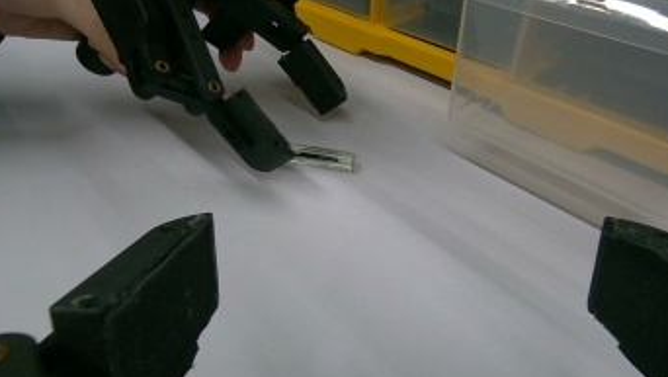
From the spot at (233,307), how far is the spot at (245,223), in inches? 2 inches
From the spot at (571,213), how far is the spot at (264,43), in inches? 11 inches
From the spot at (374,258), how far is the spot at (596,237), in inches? 4 inches
